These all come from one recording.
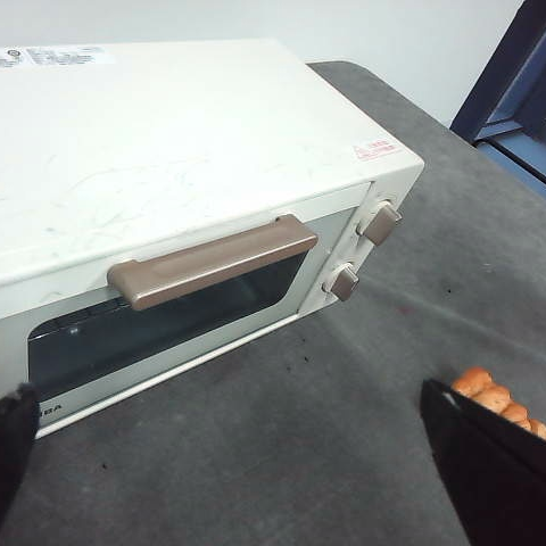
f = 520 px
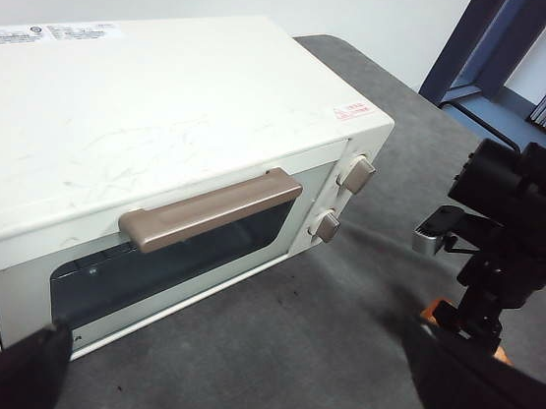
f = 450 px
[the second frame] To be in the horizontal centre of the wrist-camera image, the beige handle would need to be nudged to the right.
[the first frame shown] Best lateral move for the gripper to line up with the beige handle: left.
